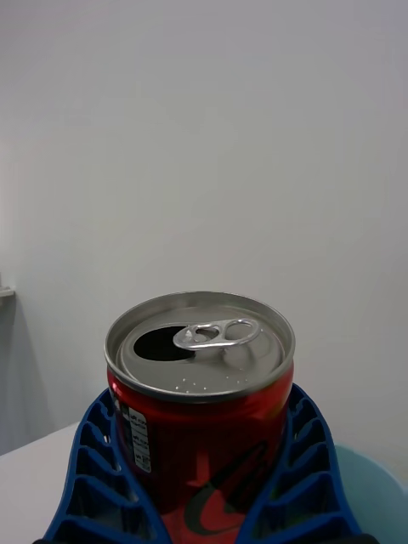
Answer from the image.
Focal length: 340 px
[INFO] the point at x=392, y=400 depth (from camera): 40 cm
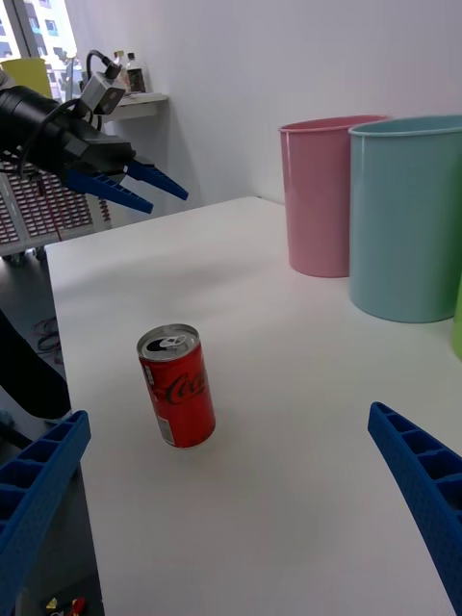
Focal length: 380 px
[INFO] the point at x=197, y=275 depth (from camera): 67 cm
